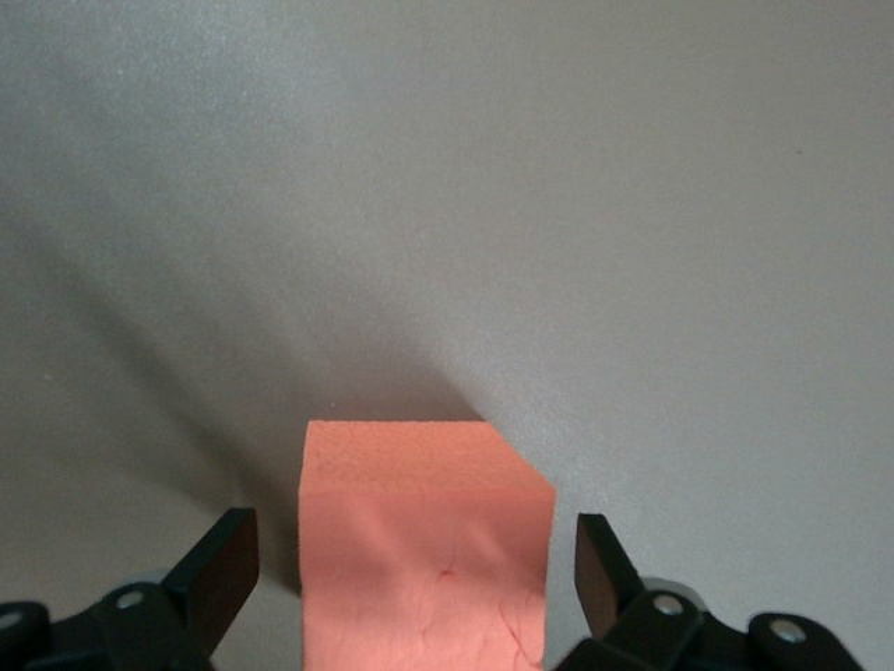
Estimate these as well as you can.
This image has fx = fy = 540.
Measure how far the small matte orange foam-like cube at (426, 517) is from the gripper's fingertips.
About 2.1in straight-line.
